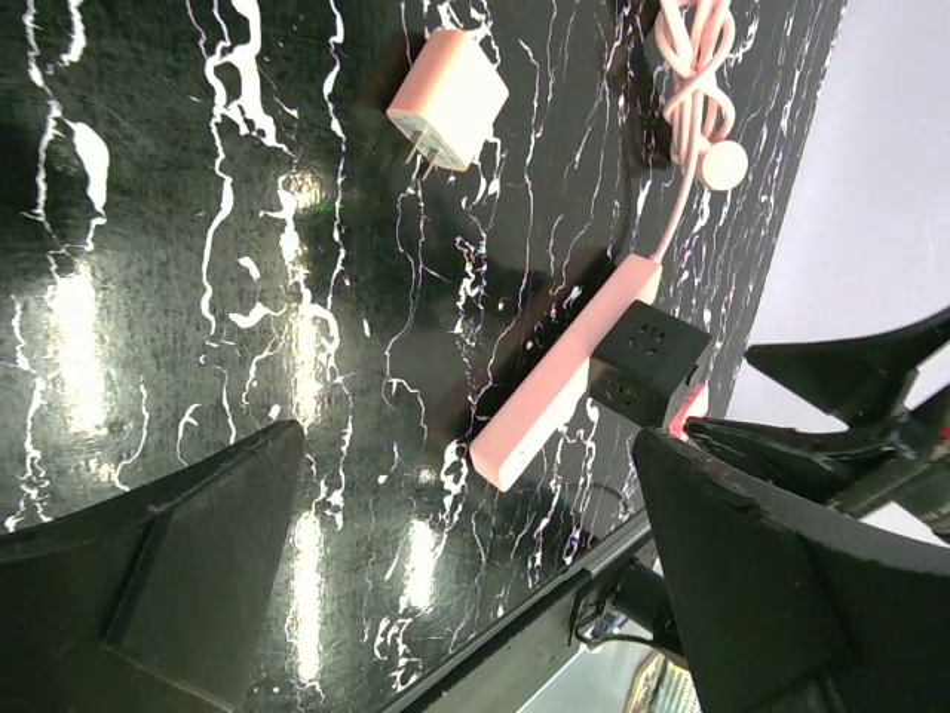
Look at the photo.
If you kept only the pixel columns with index below width / 2, would the black cube socket adapter still be visible?
Answer:
no
If air were blown at the black cube socket adapter from the outside inward toward the photo's middle, which way would the black cube socket adapter be pushed, left or right?
Answer:
left
